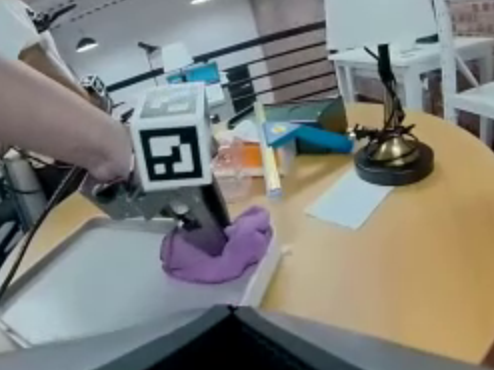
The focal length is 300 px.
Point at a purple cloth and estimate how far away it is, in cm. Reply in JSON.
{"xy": [249, 235], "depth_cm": 34.1}
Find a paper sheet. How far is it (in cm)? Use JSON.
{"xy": [347, 205], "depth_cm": 40.1}
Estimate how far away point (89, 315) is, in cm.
32.4
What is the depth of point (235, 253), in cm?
33.9
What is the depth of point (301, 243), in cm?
36.2
